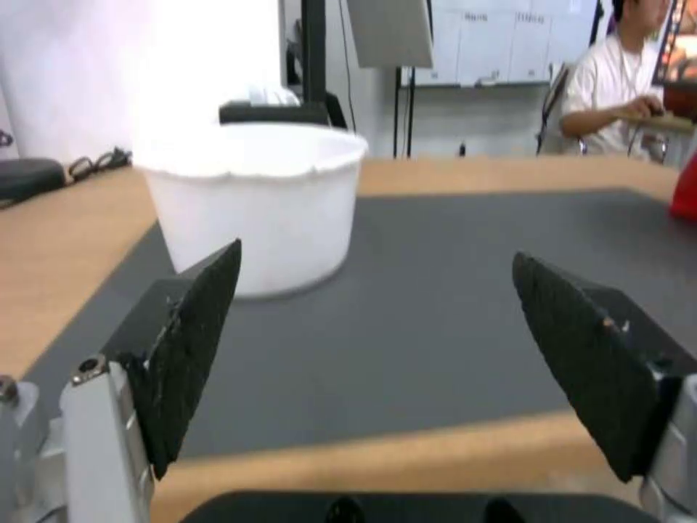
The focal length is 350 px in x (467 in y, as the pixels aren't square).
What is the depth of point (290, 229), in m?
0.31
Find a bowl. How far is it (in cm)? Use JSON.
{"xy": [254, 204], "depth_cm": 28.9}
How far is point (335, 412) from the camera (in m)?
0.23
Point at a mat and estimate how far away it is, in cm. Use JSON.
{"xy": [435, 304], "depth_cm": 33.4}
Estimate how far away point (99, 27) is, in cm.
68.3
